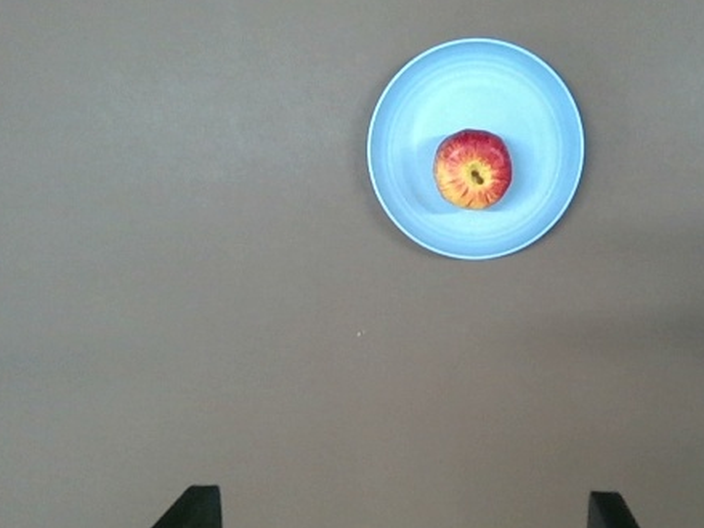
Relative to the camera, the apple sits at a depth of 53.0 centimetres.
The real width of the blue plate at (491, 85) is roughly 19.8 centimetres.
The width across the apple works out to 6.6 centimetres.
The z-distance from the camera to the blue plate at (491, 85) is 57.5 centimetres.
